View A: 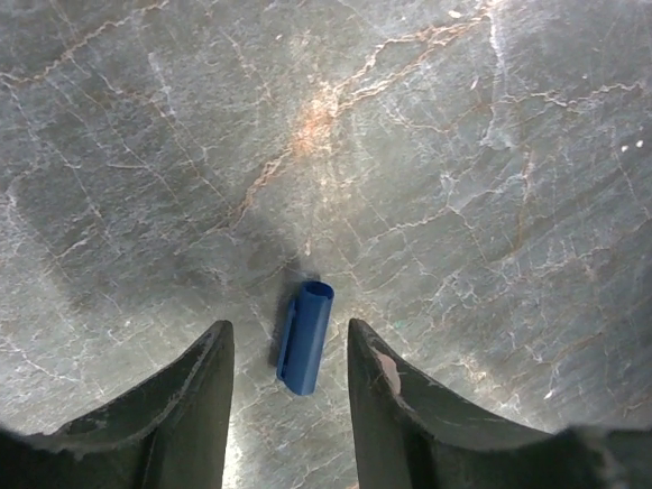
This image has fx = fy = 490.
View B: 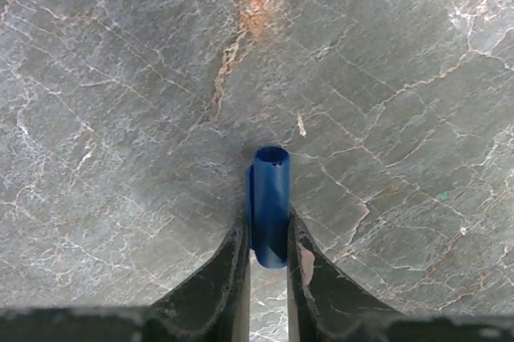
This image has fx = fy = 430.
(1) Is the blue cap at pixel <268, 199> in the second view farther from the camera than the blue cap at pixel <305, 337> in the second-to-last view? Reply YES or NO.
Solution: NO.
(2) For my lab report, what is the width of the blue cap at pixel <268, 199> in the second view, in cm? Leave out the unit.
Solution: 1.4
